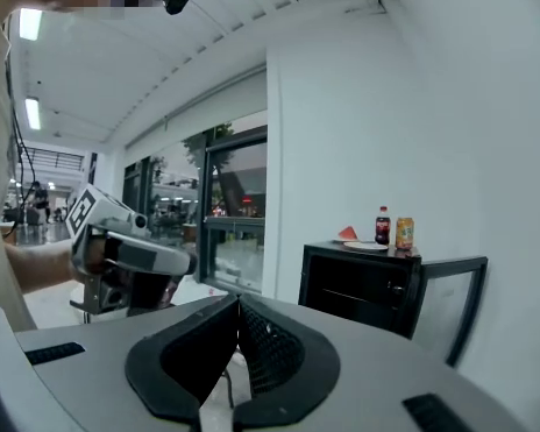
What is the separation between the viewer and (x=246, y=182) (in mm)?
1556

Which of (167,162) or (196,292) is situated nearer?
(196,292)

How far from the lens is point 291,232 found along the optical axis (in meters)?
1.048

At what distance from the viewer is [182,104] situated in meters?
1.805

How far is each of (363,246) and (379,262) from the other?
0.350 ft

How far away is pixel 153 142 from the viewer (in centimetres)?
220.1

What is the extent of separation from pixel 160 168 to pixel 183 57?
1486 millimetres

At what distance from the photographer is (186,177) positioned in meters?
1.876

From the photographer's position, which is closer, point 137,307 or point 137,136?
point 137,307

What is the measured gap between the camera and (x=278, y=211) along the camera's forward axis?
42.39 inches

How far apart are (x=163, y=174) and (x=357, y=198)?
2.323 meters

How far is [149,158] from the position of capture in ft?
7.547

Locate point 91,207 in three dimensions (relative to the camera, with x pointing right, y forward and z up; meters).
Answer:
(-0.201, 0.139, 0.009)

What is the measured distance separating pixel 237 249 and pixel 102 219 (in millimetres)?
1508

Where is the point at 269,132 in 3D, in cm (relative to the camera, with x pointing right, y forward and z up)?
(0.8, 111.7, 56.0)

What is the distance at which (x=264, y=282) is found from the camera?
1.085 metres

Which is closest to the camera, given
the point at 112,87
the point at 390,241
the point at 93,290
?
the point at 93,290

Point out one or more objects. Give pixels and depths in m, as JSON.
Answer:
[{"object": "fridge", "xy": [360, 288], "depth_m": 0.578}]
